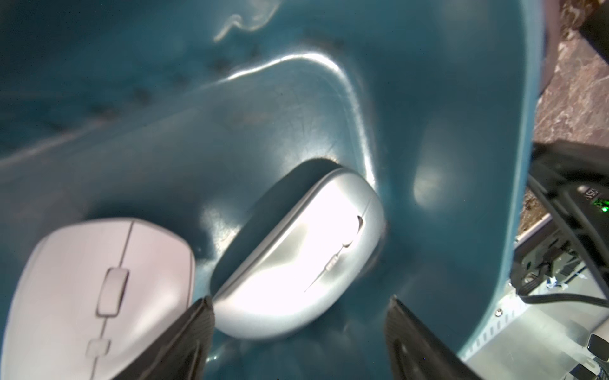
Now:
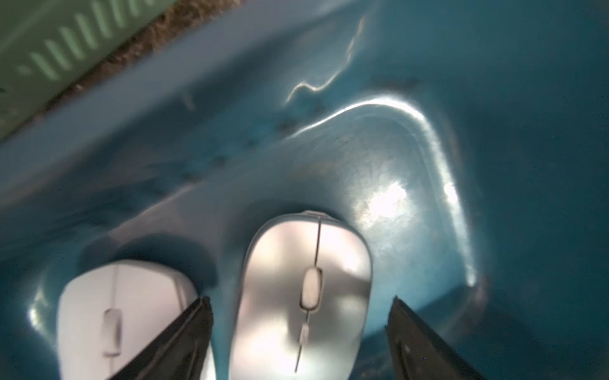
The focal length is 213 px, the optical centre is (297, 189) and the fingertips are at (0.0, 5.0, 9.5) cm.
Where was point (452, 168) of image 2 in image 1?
[367, 129]
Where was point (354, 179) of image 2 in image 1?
[288, 131]
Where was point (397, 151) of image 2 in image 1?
[325, 109]
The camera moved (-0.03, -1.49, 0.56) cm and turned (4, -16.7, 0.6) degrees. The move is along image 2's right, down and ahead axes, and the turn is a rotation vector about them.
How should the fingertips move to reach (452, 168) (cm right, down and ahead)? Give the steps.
In image 1: (367, 129)
Lens distortion: small, but non-square pixels can throw off triangulation
Estimated depth ≈ 9.8 cm
Right of the camera = (x - centre x) * depth / focal length = (452 - 297) * 9.8 / 213 = 7.1 cm
Down from the camera = (y - centre y) * depth / focal length = (168 - 189) * 9.8 / 213 = -1.0 cm
Offset = (right, down, depth) - fingertips = (7.1, -1.0, 9.8) - (0.0, 5.0, 9.5) = (7.1, -6.0, 0.3) cm
Between the fingers? no
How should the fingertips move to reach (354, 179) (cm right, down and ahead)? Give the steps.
In image 1: (288, 131)
Lens distortion: small, but non-square pixels can throw off triangulation
Estimated depth ≈ 9.7 cm
Right of the camera = (x - centre x) * depth / focal length = (354 - 297) * 9.7 / 213 = 2.6 cm
Down from the camera = (y - centre y) * depth / focal length = (179 - 189) * 9.7 / 213 = -0.5 cm
Offset = (right, down, depth) - fingertips = (2.6, -0.5, 9.7) - (0.0, 5.0, 9.5) = (2.6, -5.5, 0.2) cm
Between the fingers? no
